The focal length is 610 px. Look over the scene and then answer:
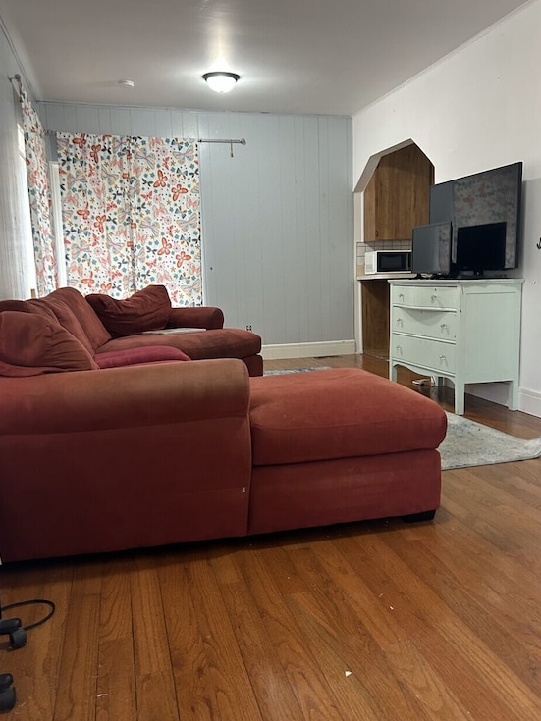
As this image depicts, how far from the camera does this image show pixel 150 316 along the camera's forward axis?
4645mm

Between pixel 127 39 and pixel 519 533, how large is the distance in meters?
3.78

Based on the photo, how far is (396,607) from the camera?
5.53ft

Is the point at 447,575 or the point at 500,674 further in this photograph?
the point at 447,575

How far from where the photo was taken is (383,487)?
2186 mm

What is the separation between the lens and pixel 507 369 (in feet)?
12.6

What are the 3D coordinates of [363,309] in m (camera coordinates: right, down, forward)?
(0.99, -0.54, 6.47)

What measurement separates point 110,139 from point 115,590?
4809 mm

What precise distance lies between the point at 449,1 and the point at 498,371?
2.20m

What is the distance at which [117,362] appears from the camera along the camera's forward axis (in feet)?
10.5

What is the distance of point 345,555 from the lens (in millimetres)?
2020

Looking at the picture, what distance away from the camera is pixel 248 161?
6.09 metres

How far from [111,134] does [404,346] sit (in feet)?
11.1

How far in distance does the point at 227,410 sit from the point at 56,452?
533mm

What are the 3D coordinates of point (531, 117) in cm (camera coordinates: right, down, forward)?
(155, -145, 362)

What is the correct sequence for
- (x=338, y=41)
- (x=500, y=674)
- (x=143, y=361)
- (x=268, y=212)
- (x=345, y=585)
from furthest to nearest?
(x=268, y=212)
(x=338, y=41)
(x=143, y=361)
(x=345, y=585)
(x=500, y=674)

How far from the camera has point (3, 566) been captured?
1.99m

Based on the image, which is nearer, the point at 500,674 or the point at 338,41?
the point at 500,674

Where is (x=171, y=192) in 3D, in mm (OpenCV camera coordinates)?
(-947, -1607, 5915)

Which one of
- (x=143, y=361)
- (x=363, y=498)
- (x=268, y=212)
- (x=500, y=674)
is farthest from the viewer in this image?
(x=268, y=212)

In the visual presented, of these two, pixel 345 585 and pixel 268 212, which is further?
pixel 268 212

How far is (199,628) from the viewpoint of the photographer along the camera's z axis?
1.62 metres

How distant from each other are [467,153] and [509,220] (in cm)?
82
